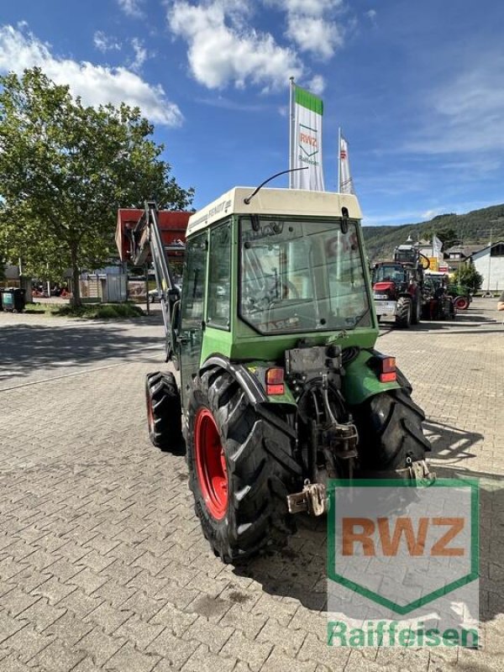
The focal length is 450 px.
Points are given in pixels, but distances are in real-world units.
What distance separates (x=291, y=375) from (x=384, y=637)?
1596 mm

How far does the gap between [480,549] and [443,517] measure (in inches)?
15.2

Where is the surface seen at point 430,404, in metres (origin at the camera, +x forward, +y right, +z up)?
(6.84, 2.73, -1.05)

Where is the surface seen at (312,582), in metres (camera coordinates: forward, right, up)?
(2.86, 0.39, -1.58)

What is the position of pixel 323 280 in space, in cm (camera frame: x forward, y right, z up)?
(339, 54, 42)

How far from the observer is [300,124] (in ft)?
39.2

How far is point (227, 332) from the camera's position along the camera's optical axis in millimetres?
3141

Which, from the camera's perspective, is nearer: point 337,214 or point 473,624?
point 473,624

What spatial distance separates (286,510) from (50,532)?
6.57 feet

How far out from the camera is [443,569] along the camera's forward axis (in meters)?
2.95

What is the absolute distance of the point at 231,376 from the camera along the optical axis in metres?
3.01

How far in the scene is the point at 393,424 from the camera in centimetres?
311

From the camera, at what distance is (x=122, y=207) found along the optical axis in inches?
837

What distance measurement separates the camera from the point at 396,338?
48.2ft

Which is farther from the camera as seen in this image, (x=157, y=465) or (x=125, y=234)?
(x=125, y=234)

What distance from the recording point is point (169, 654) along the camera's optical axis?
2.29m

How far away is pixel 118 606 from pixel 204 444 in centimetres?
118

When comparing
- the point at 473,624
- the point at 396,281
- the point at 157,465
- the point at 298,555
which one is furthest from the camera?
the point at 396,281

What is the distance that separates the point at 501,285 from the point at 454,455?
62.5 meters

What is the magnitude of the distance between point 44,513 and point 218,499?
1605 mm

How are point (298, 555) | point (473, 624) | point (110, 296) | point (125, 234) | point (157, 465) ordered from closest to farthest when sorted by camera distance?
point (473, 624), point (298, 555), point (157, 465), point (125, 234), point (110, 296)

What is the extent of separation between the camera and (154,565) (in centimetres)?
304

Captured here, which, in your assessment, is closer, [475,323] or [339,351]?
[339,351]
